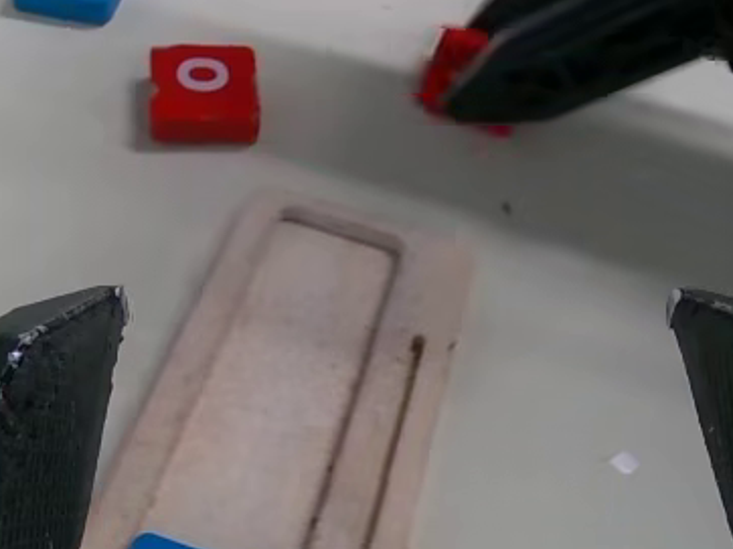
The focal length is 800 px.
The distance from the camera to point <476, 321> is 19.5 cm.
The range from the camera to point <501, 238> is 21.1 cm.
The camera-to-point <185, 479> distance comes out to 15.9 cm.
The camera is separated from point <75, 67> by 22.5 cm.
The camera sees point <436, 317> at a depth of 19.1 cm.
